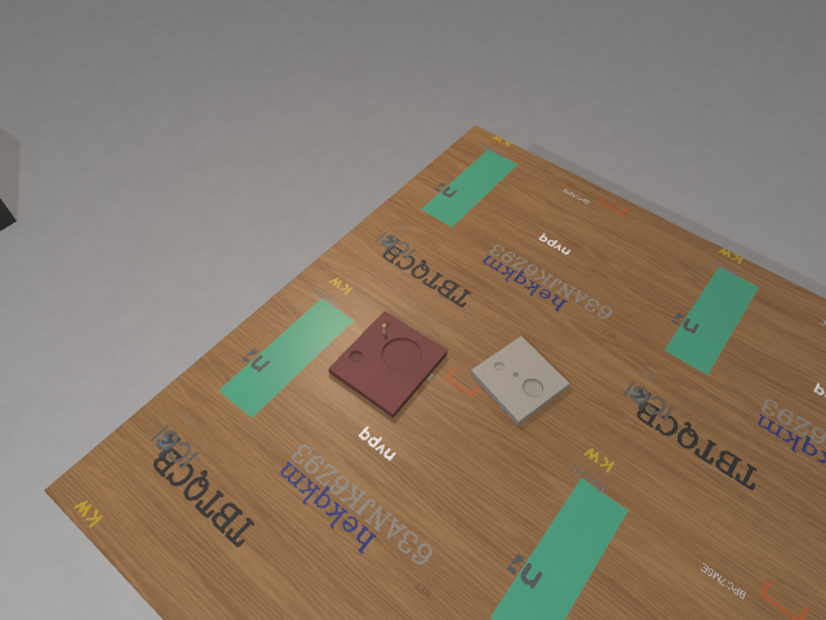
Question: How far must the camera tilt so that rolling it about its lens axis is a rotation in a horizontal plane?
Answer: 36 degrees.

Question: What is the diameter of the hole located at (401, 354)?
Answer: 5 cm.

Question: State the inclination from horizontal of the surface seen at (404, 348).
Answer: 1 degree.

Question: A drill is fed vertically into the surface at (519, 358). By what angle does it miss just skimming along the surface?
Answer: 90 degrees.

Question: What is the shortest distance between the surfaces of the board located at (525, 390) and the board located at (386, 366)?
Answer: 4 cm.

